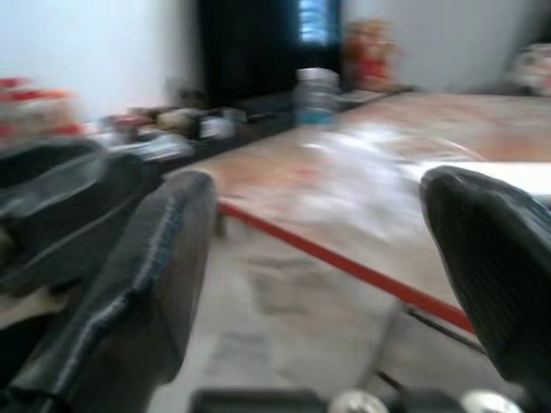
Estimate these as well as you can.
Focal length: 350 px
> which of the spot at (442, 175) and the spot at (372, 155) does the camera see from farther away
[a] the spot at (372, 155)
[b] the spot at (442, 175)
[a]
> Depth of the spot at (261, 201) from the viewer?
[a] 224 mm
[b] 446 mm
[b]
> Report the depth value at the spot at (450, 274).
[a] 134 mm
[b] 38 mm
[c] 88 mm
[d] 58 mm
[c]
> What's the camera depth reading for the spot at (270, 221)?
[a] 230 mm
[b] 397 mm
[c] 134 mm
[d] 78 mm
[b]
> Is the spot at (485, 185) or is the spot at (306, 114) the farther one from the camera?
[a] the spot at (485, 185)
[b] the spot at (306, 114)
[b]
